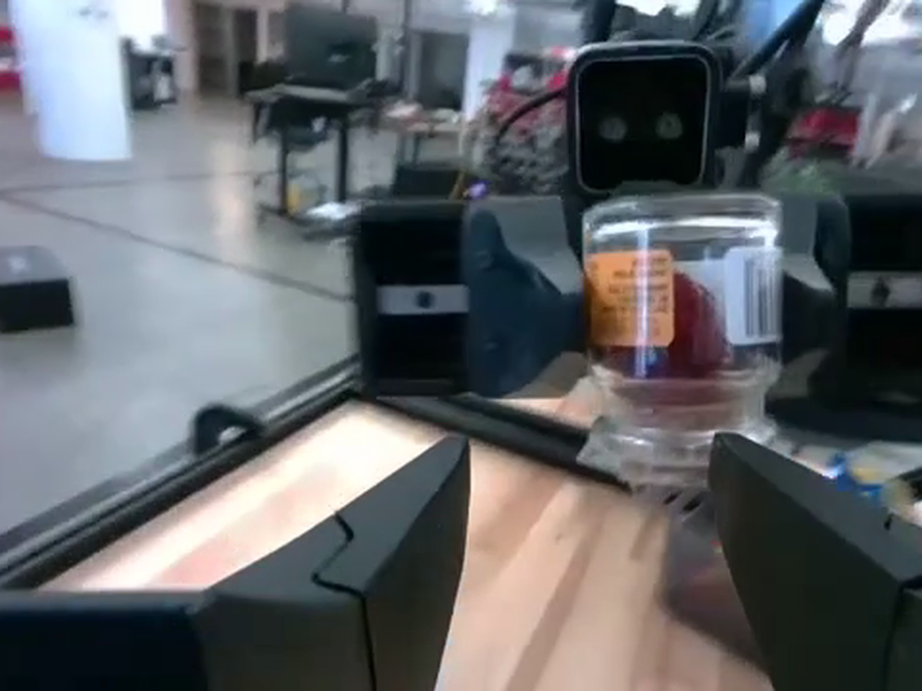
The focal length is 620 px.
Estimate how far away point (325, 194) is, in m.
5.055
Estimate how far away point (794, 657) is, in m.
0.079
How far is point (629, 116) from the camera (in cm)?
20.7
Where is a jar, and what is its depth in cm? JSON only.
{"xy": [680, 248], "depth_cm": 12.0}
